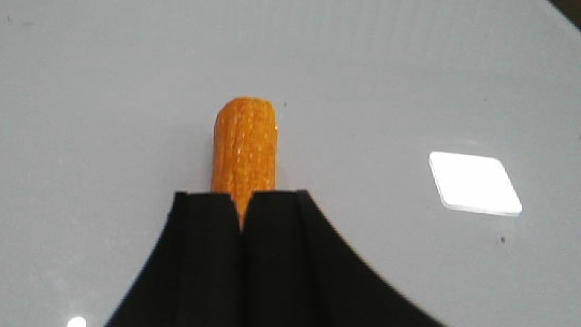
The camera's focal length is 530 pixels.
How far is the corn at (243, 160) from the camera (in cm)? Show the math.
Real size ≈ 4.0 cm
Opposite edges: (213, 159), (276, 162)
Apparent size = sqrt((276 - 213)^2 + (162 - 159)^2) = 63 px
Distance = focal length * real size / apparent size = 530 * 4.0 / 63 = 33.7 cm
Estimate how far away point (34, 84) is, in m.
0.447
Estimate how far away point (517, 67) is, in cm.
53.9
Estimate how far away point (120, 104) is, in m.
0.431
